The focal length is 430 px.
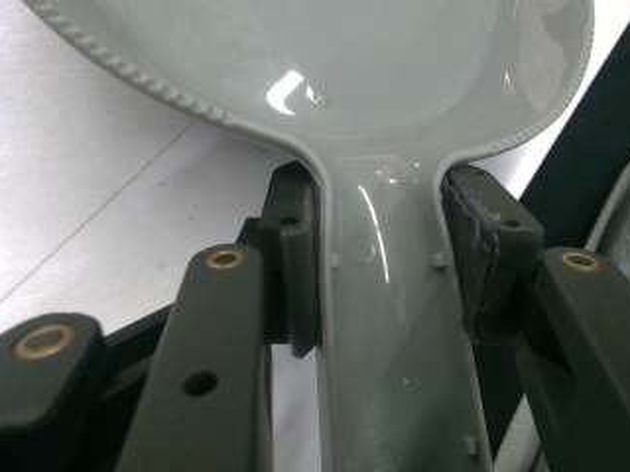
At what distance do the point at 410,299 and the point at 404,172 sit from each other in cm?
3.2

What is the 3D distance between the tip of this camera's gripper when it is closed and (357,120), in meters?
0.035

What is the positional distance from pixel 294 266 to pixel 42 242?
84 millimetres

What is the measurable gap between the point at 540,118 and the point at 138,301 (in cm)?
12.7

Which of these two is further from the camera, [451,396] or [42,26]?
[42,26]

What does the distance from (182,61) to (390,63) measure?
63 mm

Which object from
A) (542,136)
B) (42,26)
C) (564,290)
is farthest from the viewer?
(542,136)

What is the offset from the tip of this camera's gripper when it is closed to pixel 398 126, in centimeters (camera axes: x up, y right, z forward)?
(2.8, 1.2, 2.0)

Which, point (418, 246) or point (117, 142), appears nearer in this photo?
point (418, 246)

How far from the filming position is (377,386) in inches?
3.25

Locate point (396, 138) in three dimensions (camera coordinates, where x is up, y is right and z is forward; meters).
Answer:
(0.028, 0.023, 0.120)

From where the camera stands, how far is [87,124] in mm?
136

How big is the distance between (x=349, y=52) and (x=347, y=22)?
0.036ft

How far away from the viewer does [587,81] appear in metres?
0.187

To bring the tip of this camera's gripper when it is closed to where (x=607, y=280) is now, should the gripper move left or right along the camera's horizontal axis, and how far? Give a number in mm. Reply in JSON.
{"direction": "right", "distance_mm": 37}

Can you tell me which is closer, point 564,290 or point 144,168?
point 564,290

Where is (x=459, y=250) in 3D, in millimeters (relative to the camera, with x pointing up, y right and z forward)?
(-3, 32, 92)

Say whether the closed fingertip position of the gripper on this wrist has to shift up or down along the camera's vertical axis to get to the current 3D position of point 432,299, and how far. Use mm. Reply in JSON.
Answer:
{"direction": "down", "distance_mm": 18}

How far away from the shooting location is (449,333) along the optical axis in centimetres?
8.6

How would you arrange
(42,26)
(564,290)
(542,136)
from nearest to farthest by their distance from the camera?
(564,290) → (42,26) → (542,136)

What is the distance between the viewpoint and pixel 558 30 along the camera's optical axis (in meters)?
0.140

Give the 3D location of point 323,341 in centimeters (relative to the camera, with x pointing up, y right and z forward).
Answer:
(-2.1, 0.2, 8.6)

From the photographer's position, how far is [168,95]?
90mm

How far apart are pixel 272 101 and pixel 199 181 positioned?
37 mm

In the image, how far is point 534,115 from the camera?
0.399 feet

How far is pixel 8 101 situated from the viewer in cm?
13.3

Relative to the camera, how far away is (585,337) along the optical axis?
0.058 m
